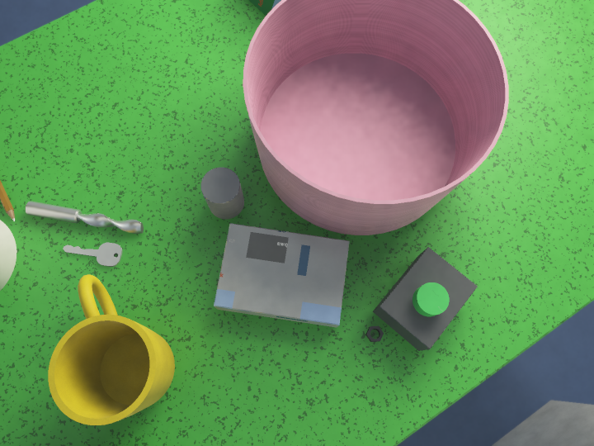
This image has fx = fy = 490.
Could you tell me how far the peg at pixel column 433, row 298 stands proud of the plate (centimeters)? 1.5
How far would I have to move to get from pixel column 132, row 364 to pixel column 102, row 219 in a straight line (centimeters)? 13.2
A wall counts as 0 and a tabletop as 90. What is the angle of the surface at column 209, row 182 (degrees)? 90
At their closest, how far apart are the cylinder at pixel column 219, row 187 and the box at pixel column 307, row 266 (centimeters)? 1.1
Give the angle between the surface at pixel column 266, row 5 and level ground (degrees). 64
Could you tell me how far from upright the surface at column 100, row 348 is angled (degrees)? 4
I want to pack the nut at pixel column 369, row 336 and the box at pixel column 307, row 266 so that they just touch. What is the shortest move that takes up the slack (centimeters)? 2.6
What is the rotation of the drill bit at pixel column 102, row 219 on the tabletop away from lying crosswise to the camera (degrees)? 10
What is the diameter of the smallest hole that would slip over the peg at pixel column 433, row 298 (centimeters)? 2.6
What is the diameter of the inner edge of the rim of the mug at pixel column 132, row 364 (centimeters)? 6.6
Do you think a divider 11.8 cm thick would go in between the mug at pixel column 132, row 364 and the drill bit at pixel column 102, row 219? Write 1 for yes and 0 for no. 0
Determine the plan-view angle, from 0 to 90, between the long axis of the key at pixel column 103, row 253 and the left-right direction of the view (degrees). 8
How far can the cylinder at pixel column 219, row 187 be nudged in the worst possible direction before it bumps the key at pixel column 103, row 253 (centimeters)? 8.7
